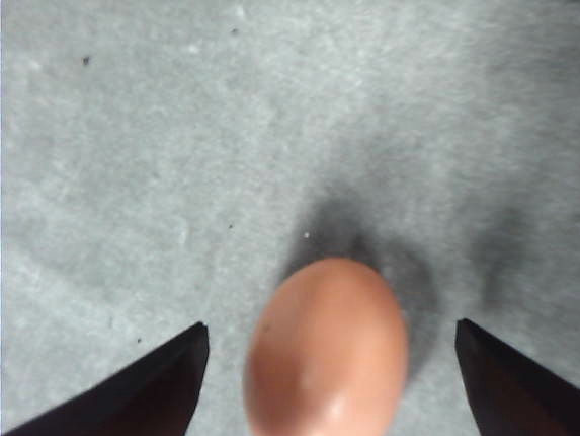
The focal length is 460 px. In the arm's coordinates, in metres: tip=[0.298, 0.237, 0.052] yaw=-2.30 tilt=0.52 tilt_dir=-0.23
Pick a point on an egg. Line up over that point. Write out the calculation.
Egg: at (326, 364)
Going straight down, the gripper lands at: (335, 335)
Gap right in the image: about 0.001 m
Gap up in the image: about -0.004 m
Image right, in the arm's axes = (cos(yaw), sin(yaw)) = (cos(-2.30), sin(-2.30)) = (-0.666, -0.746)
Image up, in the arm's axes = (-sin(yaw), cos(yaw)) = (0.746, -0.666)
Move = gap right * image right + gap up * image up = 0.001 * (-0.666, -0.746) + (-0.004) * (0.746, -0.666) = (-0.004, 0.002) m
Goal = tip + move = (0.298, 0.237) + (-0.004, 0.002) = (0.294, 0.239) m
Distance to move = sqrt((-0.004)^2 + 0.002^2) = 0.004 m
Lined up already (within 0.02 m)? 0.004 < 0.02, so yes
